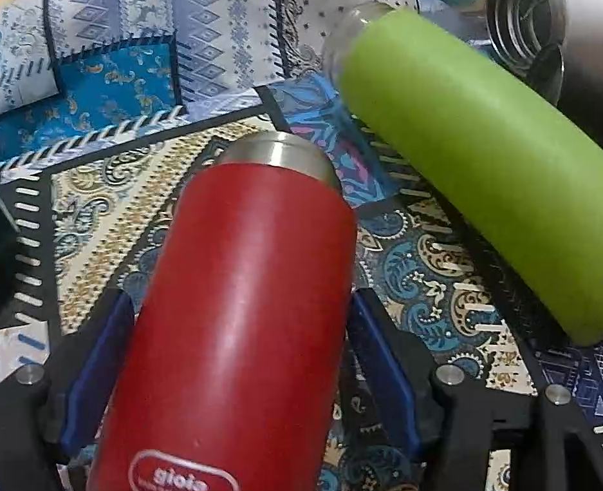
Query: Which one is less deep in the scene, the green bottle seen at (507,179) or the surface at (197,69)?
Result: The green bottle seen at (507,179) is nearer.
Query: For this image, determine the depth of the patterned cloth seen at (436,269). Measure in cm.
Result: It's about 16.1 centimetres away.
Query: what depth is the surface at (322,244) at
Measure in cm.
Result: Depth: 11.0 centimetres.
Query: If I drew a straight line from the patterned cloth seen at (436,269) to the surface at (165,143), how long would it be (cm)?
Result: It's about 14.0 centimetres.
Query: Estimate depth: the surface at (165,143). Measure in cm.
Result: That's 18.3 centimetres.
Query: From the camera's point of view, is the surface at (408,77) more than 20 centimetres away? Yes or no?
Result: no
